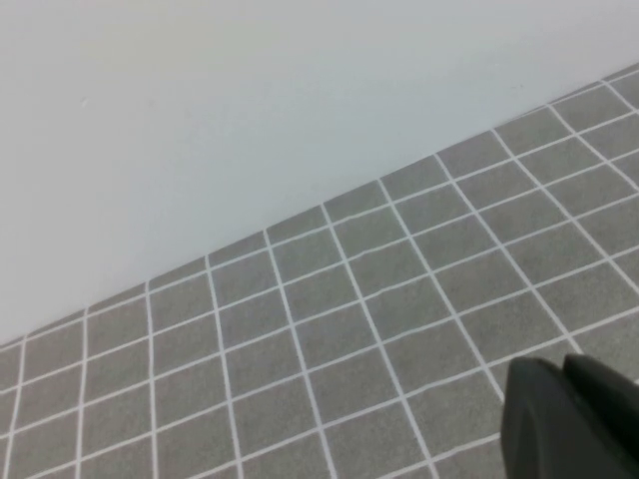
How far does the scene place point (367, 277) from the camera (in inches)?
14.87

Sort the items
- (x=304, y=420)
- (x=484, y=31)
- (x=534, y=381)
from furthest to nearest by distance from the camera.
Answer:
(x=484, y=31)
(x=304, y=420)
(x=534, y=381)

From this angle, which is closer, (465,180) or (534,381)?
(534,381)

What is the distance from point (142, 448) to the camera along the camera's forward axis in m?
0.335

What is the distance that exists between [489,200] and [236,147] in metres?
0.170

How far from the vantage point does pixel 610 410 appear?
90 mm

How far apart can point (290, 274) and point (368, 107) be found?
125mm

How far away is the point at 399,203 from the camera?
0.419m

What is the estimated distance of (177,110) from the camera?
37.3cm

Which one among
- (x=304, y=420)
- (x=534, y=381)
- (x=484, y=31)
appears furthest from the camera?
(x=484, y=31)

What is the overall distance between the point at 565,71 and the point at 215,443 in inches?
13.44

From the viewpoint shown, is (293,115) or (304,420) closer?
(304,420)

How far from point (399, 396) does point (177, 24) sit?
237 mm

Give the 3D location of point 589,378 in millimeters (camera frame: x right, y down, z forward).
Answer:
(44, 21, 99)

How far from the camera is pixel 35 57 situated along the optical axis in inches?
13.01

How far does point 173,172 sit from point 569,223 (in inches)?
9.84

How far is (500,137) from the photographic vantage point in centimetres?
43.4

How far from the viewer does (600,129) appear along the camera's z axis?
16.16 inches

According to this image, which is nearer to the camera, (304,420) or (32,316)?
(304,420)

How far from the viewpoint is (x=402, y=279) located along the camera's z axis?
0.369 meters

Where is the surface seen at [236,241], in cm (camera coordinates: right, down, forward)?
(-5.8, -0.4, 44.1)

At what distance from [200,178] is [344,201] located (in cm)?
10.5

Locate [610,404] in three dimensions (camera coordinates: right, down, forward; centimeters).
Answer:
(4.4, 2.4, 9.1)
